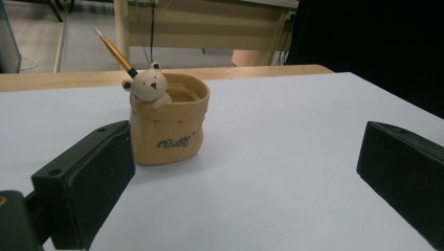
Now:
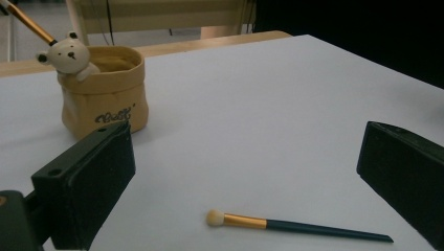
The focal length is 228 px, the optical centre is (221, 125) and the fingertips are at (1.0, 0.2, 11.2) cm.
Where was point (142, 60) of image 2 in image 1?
[208, 92]
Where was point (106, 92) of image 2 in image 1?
[173, 120]
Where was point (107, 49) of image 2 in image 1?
[173, 76]
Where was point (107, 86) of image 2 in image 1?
[175, 115]
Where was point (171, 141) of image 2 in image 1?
[220, 173]
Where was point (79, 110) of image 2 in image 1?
[145, 134]
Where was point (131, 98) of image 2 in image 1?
[192, 128]
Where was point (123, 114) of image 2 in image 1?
[182, 141]
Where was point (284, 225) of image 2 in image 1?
out of view
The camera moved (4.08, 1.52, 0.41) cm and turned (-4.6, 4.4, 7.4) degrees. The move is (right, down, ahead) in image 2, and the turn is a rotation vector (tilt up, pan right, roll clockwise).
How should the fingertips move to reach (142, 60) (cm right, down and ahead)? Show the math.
In image 1: (208, 92)
Lens distortion: small
With the camera's turn undone = (208, 92) rotated by (4.6, -4.4, -7.4) degrees = (185, 76)
Shift in x = 185 − 142 = 43 px
Pixels from centre = 185 − 221 = -36 px
Depth = (focal length × move right − pixels from centre × move ahead) ÷ shift = (228 × 4.08 − (-36) × 0.41) ÷ 43 = (930.24 − (-14.76)) ÷ 43 = 945 ÷ 43 = 22.0 cm
Right of the camera = (x − centre x) × depth ÷ focal length = (142 − 221) × 22.0 ÷ 228 = -7.6 cm
Down from the camera = (y − centre y) × depth ÷ focal length = (60 − 125) × 22.0 ÷ 228 = -6.3 cm
Offset = (right, down, depth) − fingertips = (-7.6, -6.3, 22.0) − (1.0, 0.2, 11.2) = (-8.6, -6.5, 10.8) cm
Between the fingers? no
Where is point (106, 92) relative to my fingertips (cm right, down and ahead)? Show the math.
In image 1: (173, 120)
Lens distortion: small
With the camera's turn undone = (173, 120) rotated by (4.6, -4.4, -7.4) degrees = (153, 109)
Shift in x = 153 − 106 = 47 px
Pixels from centre = 153 − 221 = -68 px
Depth = (focal length × move right − pixels from centre × move ahead) ÷ shift = (228 × 4.08 − (-68) × 0.41) ÷ 47 = (930.24 − (-27.88)) ÷ 47 = 958.12 ÷ 47 = 20.4 cm
Right of the camera = (x − centre x) × depth ÷ focal length = (106 − 221) × 20.4 ÷ 228 = -10.3 cm
Down from the camera = (y − centre y) × depth ÷ focal length = (92 − 125) × 20.4 ÷ 228 = -3.0 cm
Offset = (right, down, depth) − fingertips = (-10.3, -3.0, 20.4) − (1.0, 0.2, 11.2) = (-11.3, -3.2, 9.2) cm
Between the fingers? no
